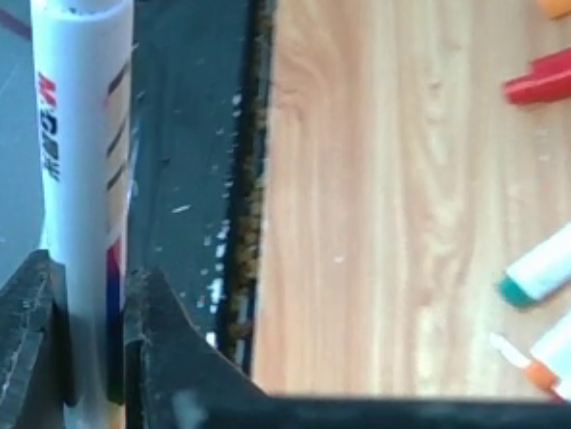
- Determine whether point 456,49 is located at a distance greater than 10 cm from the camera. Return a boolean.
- True
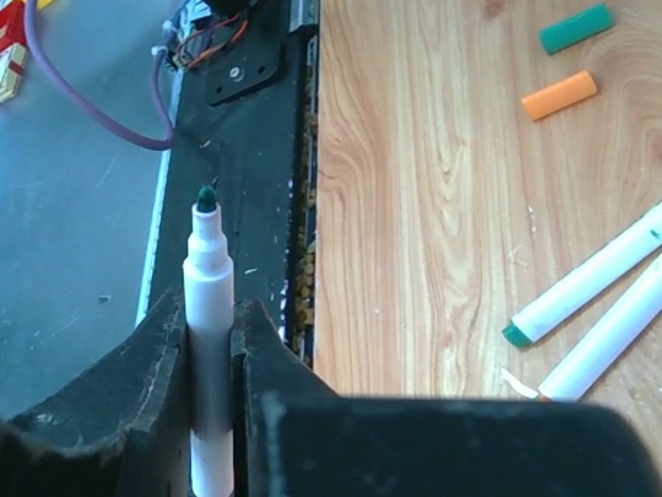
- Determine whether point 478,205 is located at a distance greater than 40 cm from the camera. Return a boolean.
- False
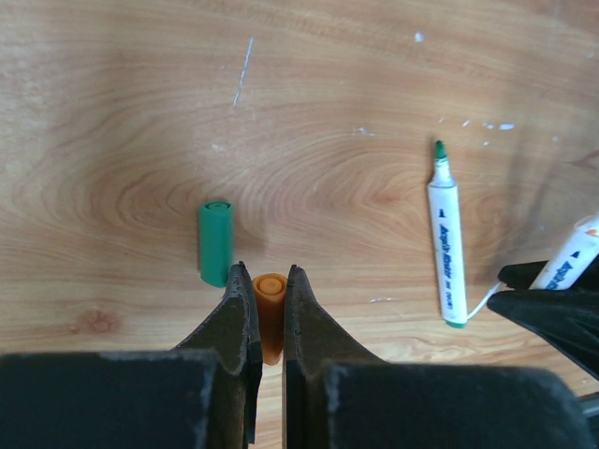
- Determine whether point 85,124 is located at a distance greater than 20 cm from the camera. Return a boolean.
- False
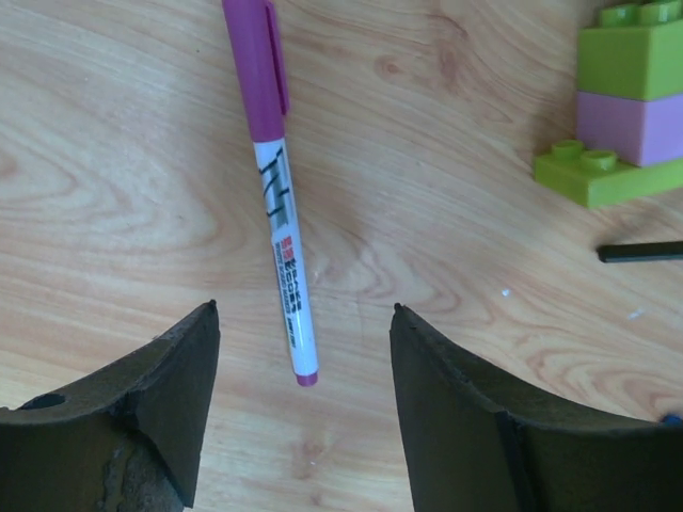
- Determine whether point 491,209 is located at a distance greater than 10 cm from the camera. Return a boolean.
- True
